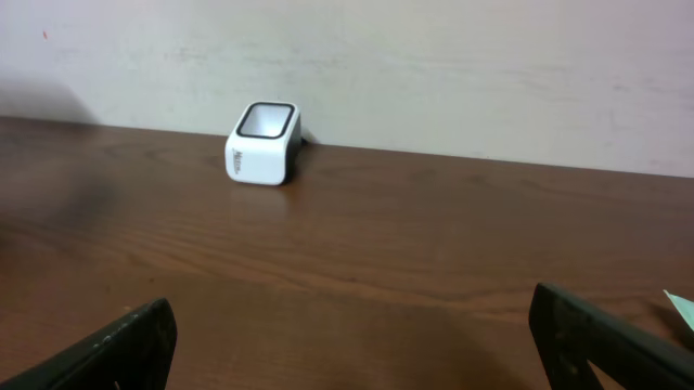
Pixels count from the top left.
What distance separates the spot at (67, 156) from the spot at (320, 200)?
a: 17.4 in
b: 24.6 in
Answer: a
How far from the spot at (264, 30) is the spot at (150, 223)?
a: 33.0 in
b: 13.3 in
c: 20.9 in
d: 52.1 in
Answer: b
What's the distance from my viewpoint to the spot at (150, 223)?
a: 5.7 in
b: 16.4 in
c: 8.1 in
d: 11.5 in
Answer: b
